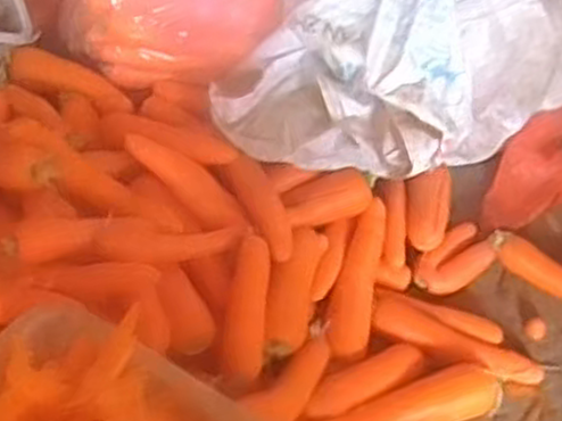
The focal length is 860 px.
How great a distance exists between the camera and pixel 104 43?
1.263 metres

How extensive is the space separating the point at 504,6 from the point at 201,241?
59.7cm

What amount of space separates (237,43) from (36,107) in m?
0.318

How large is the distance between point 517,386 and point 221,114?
0.518 meters

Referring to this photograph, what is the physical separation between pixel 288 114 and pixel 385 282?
264 millimetres

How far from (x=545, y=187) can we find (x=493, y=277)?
0.217m

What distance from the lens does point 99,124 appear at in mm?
1249

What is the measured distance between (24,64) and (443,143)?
0.662 metres

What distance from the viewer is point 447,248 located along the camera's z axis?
1240mm

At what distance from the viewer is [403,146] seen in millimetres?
1074

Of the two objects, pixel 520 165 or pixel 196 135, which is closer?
pixel 196 135

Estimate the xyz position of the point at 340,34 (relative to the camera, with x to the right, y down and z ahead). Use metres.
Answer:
(0.078, -0.232, 1.134)

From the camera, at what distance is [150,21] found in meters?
1.220

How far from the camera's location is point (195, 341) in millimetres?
940

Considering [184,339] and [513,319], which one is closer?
[184,339]

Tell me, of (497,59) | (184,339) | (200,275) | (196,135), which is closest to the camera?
(184,339)

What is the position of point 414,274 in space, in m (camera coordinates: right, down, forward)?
(0.180, 0.087, 1.178)

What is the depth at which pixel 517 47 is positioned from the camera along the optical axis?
1.311m

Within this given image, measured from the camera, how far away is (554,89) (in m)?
1.408

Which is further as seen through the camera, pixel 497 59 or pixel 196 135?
pixel 497 59

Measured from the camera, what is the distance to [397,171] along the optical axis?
1097 mm

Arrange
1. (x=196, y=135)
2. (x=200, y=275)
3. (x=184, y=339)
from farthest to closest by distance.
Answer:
(x=196, y=135) > (x=200, y=275) > (x=184, y=339)

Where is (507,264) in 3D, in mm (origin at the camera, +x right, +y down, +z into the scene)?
(311, 74, 1209)
